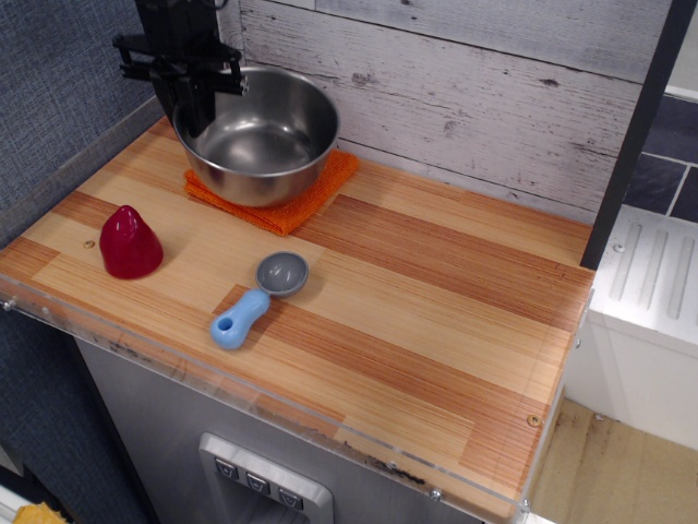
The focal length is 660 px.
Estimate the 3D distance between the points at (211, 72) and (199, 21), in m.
0.035
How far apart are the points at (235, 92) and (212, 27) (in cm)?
5.3
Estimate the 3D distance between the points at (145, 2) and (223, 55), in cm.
5.8
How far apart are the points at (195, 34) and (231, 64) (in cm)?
3.6
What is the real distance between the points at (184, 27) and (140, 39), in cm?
4.9
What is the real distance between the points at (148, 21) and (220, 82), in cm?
6.0
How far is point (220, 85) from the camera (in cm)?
46.6
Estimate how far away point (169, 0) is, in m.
0.426
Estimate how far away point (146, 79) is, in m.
0.489
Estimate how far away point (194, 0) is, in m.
0.450
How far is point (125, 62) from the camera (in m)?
0.488
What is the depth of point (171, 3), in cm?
42.8
